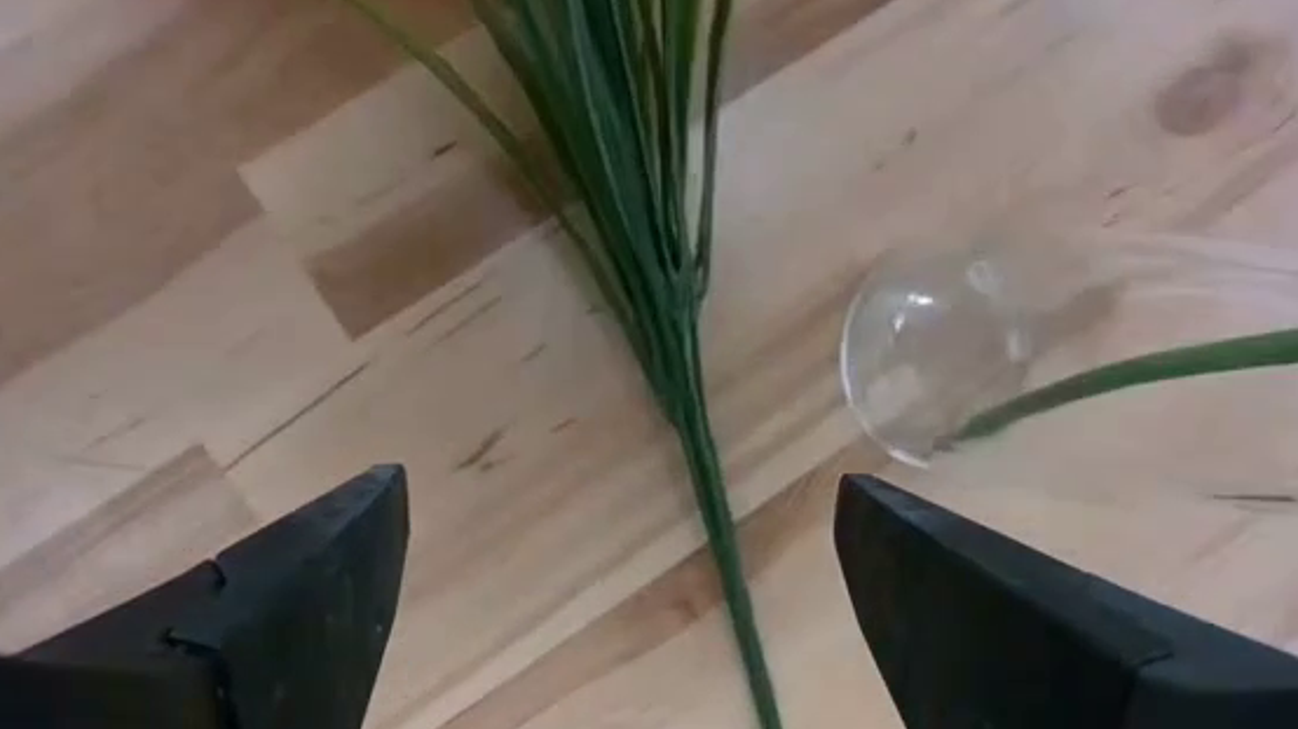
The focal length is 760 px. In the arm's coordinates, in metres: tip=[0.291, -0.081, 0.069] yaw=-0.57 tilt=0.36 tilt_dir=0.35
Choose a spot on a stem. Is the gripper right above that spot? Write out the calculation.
Stem: pixel (1273, 355)
Going straight down, the gripper lands at: (538, 437)
Gap right in the image ≈ 0.211 m
Gap up in the image ≈ 0.017 m
Image right, in the arm's axes = (cos(yaw), sin(yaw)) = (cos(-0.57), sin(-0.57)) = (0.842, -0.540)
Image up, in the arm's axes = (-sin(yaw), cos(yaw)) = (0.540, 0.842)
Move = gap right × image right + gap up × image up = 0.211 × (0.842, -0.540) + 0.017 × (0.540, 0.842) = (0.187, -0.100) m
Target = tip + move = (0.291, -0.081) + (0.187, -0.100) = (0.478, -0.181) m
Length of the move = √(0.187² + (-0.100)²) = 0.212 m
Lined up (within 0.02 m)? 0.212 ≥ 0.02, so no
